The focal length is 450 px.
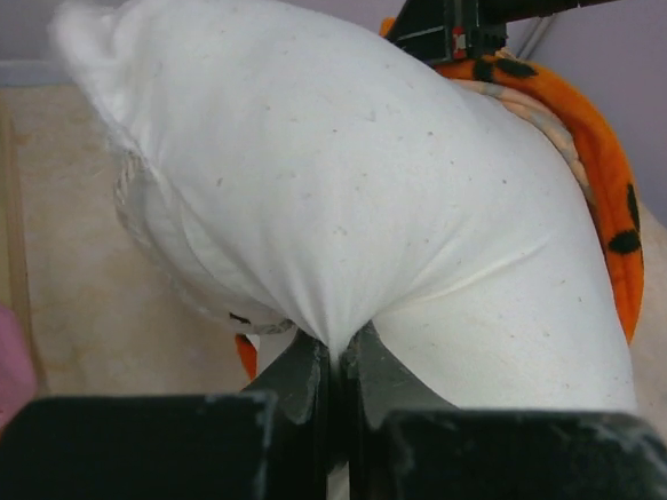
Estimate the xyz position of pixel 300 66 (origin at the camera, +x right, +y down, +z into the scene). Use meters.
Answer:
(-0.010, -0.055, 0.136)

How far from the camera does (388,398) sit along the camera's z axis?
0.243ft

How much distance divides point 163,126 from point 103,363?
0.32 meters

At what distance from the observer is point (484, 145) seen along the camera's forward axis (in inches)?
5.72

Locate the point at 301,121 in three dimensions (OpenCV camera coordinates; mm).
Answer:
(-9, -36, 126)

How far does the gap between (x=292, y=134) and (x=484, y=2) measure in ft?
0.79

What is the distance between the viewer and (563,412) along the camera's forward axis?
0.109ft

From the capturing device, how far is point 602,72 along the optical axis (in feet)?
2.64

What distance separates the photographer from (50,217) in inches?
17.60

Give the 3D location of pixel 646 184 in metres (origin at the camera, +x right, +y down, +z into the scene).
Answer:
(0.545, -0.114, 0.765)

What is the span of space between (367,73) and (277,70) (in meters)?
0.03

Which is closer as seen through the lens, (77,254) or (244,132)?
(244,132)

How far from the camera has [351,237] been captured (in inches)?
4.57

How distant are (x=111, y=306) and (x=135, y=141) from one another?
330mm

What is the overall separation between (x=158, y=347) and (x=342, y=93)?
0.34 m

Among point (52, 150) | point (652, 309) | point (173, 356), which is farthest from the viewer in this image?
point (652, 309)

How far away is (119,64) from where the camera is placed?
13.4 centimetres

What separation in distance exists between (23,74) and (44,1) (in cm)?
9.0

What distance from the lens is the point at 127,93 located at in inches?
5.19

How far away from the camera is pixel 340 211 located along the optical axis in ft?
0.39

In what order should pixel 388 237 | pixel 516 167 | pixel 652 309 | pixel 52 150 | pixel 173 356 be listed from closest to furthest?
pixel 388 237 < pixel 516 167 < pixel 173 356 < pixel 52 150 < pixel 652 309

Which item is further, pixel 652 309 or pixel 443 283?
pixel 652 309

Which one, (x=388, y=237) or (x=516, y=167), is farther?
(x=516, y=167)
